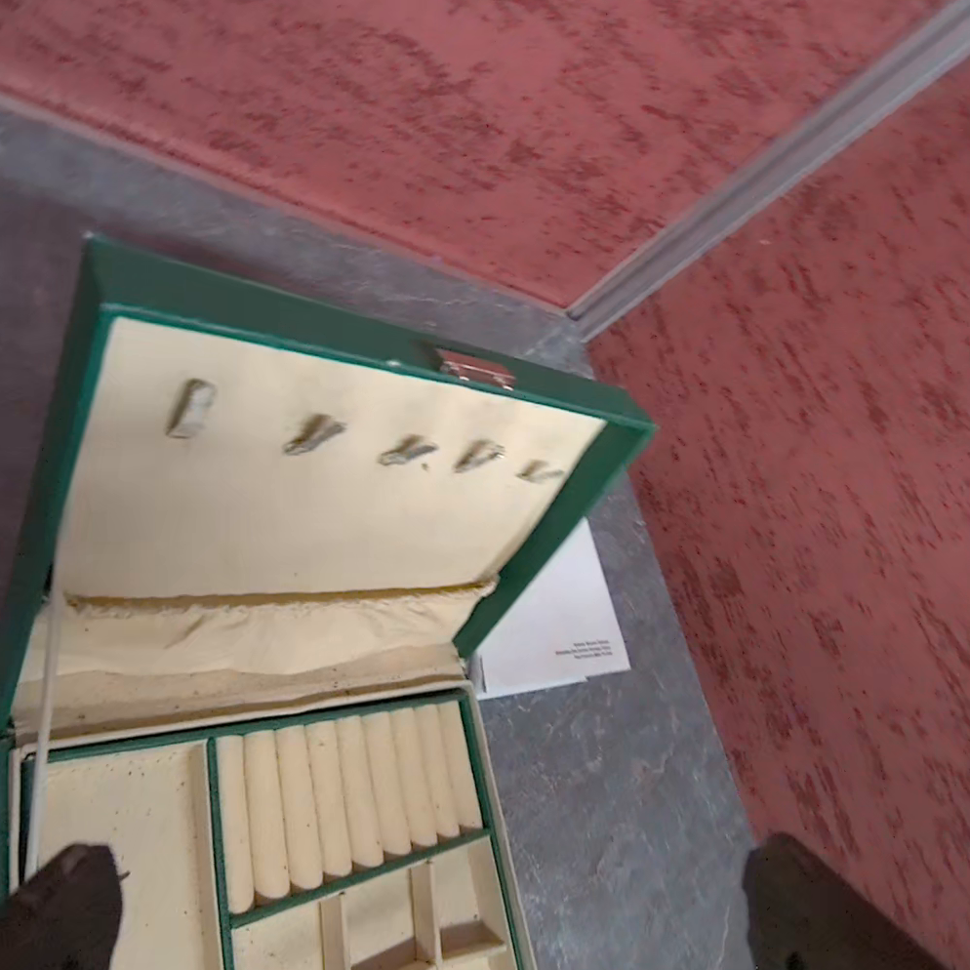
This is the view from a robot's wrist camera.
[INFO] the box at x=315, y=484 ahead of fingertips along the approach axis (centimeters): 16.3
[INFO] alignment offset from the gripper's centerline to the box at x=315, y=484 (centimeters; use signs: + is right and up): [-4.3, -2.0]
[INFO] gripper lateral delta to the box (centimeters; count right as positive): -4.3
